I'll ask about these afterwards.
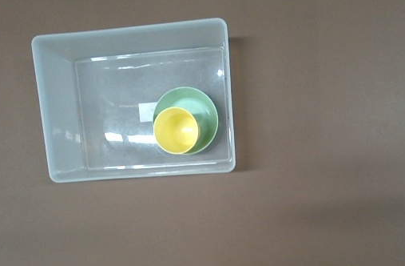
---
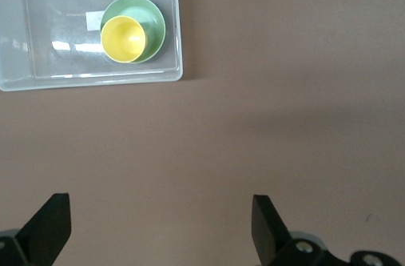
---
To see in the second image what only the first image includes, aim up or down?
Up
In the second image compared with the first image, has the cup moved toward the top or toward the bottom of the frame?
Toward the top
